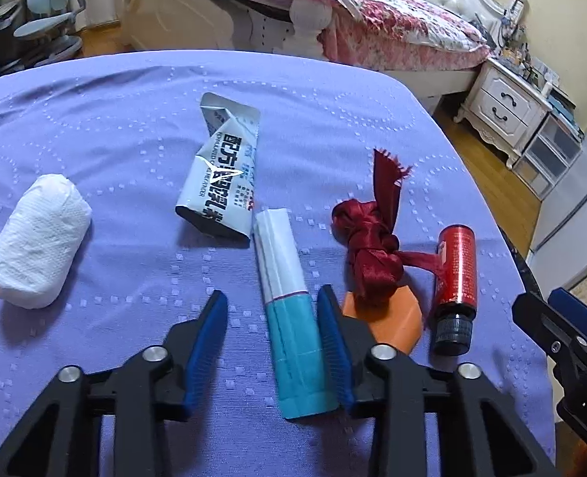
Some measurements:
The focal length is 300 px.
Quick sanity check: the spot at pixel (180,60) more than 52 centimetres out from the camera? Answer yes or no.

no

